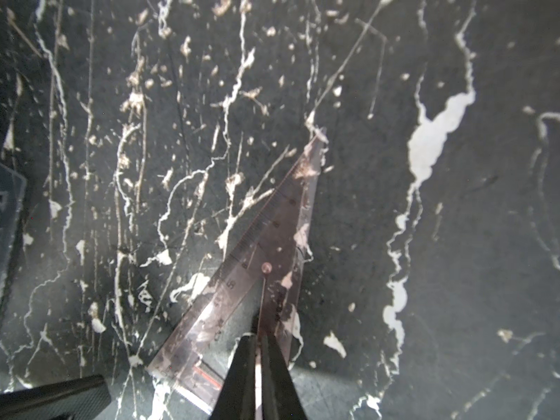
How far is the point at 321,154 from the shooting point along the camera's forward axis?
0.261 ft

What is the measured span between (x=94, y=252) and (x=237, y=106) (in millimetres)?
79

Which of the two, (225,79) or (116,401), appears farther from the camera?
(116,401)

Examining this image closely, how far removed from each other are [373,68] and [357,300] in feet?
0.24

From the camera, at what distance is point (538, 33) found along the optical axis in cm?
7.2

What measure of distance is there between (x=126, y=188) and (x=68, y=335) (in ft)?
0.23

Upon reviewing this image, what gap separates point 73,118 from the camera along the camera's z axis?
0.263 ft

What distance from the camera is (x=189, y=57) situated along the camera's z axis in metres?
0.08

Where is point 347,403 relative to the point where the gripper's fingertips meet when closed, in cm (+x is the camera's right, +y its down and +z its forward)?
(3.0, 1.9, 0.1)

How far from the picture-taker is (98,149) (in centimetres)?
8.2

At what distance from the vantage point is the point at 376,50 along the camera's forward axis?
0.07m

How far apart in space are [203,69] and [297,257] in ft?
0.22

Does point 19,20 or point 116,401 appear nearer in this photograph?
point 19,20

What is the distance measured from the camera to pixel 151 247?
0.287ft

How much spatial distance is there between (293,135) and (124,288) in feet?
0.29

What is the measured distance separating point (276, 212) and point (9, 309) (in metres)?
0.13

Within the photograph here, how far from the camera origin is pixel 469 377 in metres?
0.09

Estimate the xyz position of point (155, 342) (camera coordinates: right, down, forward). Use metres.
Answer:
(-0.053, 0.052, 0.095)

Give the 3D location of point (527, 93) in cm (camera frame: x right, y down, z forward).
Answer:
(7.1, -3.1, 7.5)

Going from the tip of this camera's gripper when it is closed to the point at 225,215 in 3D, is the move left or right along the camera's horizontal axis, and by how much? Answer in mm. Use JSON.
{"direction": "left", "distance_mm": 17}

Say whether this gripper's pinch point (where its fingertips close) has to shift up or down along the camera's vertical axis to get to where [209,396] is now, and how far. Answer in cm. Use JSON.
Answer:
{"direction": "down", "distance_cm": 2.3}

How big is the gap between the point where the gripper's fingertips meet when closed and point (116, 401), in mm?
79

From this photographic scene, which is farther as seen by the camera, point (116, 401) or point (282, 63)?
point (116, 401)

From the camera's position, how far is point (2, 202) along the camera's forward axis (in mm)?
87

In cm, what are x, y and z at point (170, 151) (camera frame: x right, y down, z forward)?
(-3.9, -2.0, 8.1)
